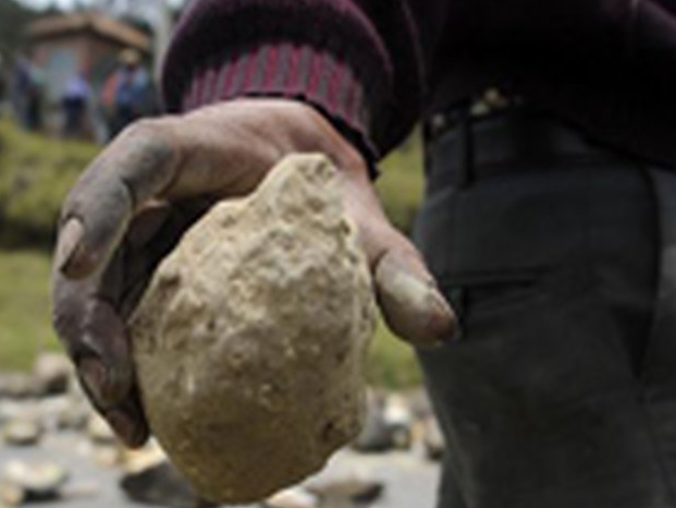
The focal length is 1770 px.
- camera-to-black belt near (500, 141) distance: 952 mm.
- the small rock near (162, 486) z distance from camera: 2266 mm.
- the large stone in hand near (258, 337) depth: 744 mm.
